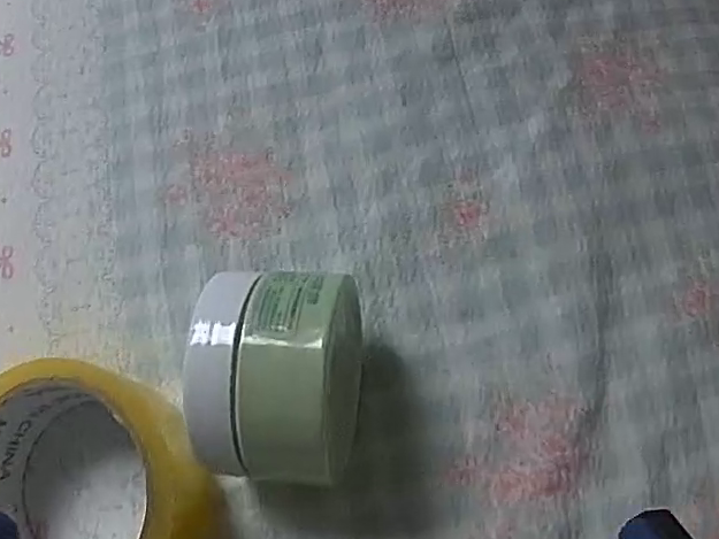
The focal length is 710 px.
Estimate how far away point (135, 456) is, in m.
0.268
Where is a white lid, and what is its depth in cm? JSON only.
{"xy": [226, 294], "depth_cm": 21.4}
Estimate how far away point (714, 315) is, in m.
0.238
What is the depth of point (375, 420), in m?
0.253
